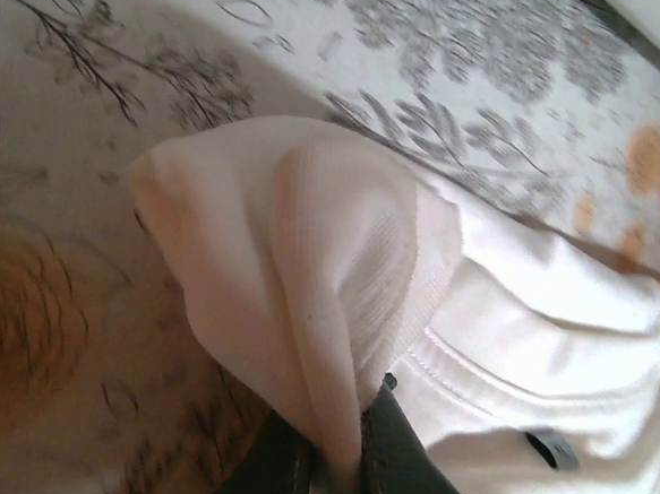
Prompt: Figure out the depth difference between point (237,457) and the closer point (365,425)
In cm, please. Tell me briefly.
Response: By about 3.5 cm.

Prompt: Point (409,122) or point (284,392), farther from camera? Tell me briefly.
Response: Point (409,122) is farther.

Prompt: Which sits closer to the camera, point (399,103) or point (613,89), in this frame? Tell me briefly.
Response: Point (399,103) is nearer.

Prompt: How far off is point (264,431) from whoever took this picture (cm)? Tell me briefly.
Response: 6.8 cm or so.

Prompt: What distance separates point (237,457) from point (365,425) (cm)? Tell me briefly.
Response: Looks like 5.0 cm.

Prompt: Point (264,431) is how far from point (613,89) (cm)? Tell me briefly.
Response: Approximately 18.1 cm.

